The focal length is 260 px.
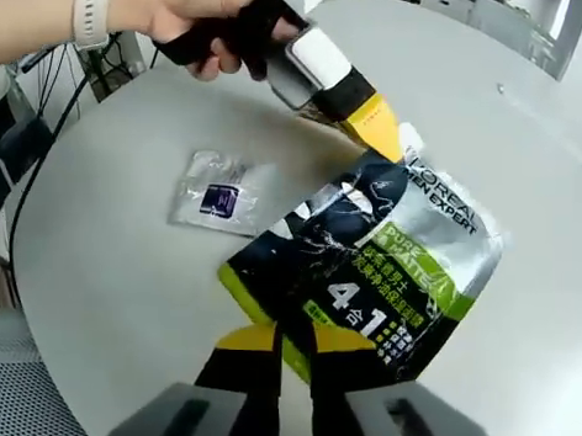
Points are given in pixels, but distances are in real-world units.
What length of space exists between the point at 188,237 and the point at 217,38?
12.4 cm

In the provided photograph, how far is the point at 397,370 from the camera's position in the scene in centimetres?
10.2

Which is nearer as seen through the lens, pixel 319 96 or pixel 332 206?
pixel 319 96

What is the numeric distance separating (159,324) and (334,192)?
12.5cm

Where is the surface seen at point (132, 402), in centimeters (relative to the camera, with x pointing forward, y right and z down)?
(9.6, -8.7, 10.2)

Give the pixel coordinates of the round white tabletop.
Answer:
(545, 138)

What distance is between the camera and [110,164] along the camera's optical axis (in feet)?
0.610

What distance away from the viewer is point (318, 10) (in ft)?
1.365

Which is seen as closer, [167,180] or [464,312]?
[464,312]

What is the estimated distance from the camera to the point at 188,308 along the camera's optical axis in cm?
12.7

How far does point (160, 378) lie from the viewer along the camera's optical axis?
0.346 ft

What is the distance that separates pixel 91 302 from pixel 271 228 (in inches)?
5.09

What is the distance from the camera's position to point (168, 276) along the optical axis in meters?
0.136

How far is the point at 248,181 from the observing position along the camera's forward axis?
16.9 centimetres

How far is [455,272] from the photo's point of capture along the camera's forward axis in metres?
0.116

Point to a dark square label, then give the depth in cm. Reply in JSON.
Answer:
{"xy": [217, 197], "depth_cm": 16.3}

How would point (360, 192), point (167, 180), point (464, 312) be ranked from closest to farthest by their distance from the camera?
point (464, 312) < point (360, 192) < point (167, 180)

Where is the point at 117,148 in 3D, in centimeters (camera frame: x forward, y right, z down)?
(19.6, -16.1, -6.3)

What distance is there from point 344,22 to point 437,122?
1.020 feet
